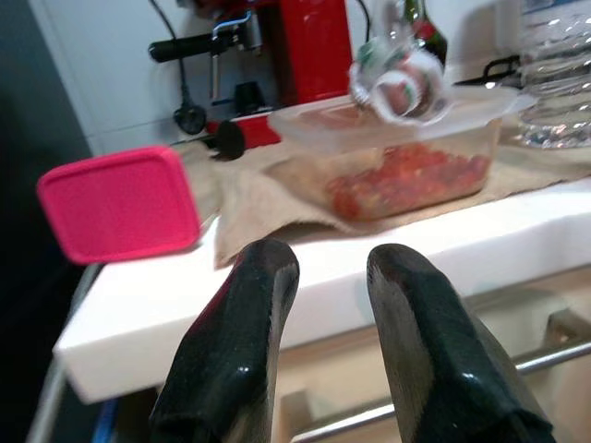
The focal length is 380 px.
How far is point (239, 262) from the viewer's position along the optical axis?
85 millimetres

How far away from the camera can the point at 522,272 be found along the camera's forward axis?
19.8 centimetres

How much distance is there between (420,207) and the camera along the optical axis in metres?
0.22

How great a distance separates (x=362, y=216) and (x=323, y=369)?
0.09m

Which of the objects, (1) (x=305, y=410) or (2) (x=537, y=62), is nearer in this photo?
(1) (x=305, y=410)

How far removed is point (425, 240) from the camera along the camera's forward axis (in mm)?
193

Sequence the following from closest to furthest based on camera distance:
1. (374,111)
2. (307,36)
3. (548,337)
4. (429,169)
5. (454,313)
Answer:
(454,313)
(374,111)
(429,169)
(548,337)
(307,36)

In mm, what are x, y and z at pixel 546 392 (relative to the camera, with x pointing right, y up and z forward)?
(179, -122, 269)

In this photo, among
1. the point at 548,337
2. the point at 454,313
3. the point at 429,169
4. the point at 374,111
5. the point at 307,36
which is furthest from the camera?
the point at 307,36

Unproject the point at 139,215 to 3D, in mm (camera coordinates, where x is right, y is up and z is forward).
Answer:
(-93, 5, 220)

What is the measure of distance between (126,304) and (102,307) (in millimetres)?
13

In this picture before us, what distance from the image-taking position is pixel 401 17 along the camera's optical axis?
61.4 centimetres

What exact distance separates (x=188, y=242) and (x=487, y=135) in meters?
0.19

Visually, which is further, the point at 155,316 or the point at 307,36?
the point at 307,36

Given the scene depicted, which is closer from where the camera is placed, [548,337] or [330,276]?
[330,276]

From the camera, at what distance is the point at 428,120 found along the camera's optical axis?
156 millimetres

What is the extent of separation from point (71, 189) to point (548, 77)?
340 millimetres

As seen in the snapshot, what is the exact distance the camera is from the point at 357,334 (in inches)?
8.24

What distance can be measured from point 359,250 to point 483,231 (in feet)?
0.21

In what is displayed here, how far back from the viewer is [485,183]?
23.5 cm

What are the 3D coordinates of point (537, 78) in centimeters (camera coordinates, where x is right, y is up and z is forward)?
(18.4, 11.2, 28.5)

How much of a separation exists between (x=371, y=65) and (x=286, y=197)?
101 mm

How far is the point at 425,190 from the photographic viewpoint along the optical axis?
0.712ft
